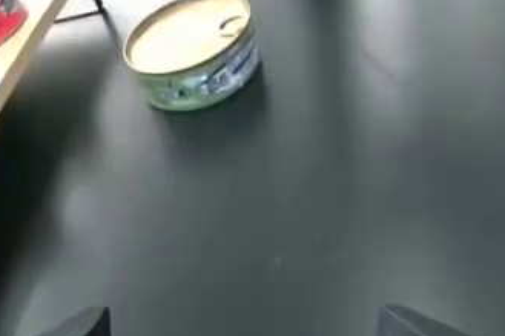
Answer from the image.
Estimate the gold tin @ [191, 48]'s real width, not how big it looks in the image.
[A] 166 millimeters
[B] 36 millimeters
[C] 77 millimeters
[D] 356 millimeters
[C]
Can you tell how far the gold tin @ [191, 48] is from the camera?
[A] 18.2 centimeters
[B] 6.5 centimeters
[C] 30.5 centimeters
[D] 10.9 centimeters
[C]
